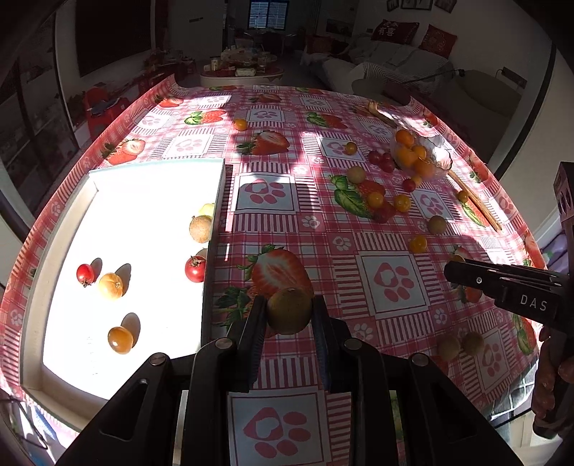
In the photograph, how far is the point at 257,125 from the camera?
1.181 feet

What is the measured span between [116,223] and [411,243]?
34.0cm

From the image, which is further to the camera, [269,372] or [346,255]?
[346,255]

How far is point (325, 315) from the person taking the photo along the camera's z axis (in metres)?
0.09

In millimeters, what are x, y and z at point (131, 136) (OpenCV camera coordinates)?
(-301, -207, 305)

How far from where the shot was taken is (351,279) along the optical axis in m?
0.20

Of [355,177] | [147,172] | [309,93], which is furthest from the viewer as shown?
[309,93]

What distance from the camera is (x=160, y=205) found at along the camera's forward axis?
221 millimetres

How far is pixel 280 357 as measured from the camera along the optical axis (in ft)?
0.51

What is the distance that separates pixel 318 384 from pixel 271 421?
46 mm

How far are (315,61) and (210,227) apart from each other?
327.0 cm

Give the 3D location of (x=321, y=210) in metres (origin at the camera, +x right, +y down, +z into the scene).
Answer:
(0.038, -0.040, 0.249)

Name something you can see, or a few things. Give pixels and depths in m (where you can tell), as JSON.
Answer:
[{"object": "brown kiwi", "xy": [288, 310], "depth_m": 0.105}, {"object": "white tray", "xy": [212, 251]}, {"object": "table", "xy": [391, 287], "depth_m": 0.200}]

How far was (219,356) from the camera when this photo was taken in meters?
0.07

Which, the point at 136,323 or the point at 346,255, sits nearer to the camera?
the point at 136,323

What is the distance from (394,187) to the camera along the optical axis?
0.30m

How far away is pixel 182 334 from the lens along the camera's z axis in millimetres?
150

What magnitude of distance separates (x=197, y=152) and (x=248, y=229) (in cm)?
17.8
